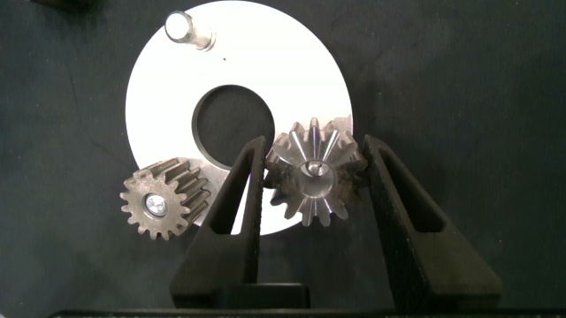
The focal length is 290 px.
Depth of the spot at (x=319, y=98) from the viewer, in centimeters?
The depth is 15.5 centimeters.
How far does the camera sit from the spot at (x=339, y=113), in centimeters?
Somewhere near 15.5 centimeters.
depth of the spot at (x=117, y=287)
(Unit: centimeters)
22.0 centimeters.
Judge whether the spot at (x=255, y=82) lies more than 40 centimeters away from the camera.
No.
